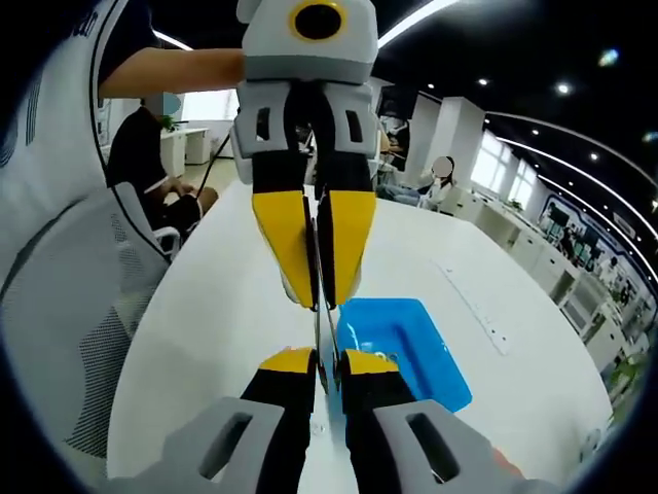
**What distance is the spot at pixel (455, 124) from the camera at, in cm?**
305.6cm or so.

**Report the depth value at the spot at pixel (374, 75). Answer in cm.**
Looks like 331.3cm.

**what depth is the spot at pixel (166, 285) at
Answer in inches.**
10.3in from the camera.

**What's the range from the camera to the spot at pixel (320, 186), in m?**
About 0.100m.

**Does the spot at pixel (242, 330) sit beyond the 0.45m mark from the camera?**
no

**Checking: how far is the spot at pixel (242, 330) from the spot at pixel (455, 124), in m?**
About 4.480m.

